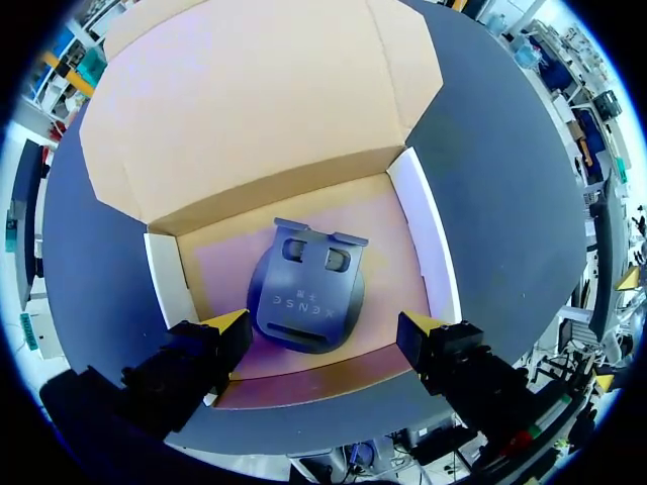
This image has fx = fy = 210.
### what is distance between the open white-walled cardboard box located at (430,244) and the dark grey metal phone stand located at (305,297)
8.9 centimetres

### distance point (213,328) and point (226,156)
8.9 centimetres

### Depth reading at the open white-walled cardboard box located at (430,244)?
13.0 centimetres

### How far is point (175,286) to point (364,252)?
15.0 centimetres

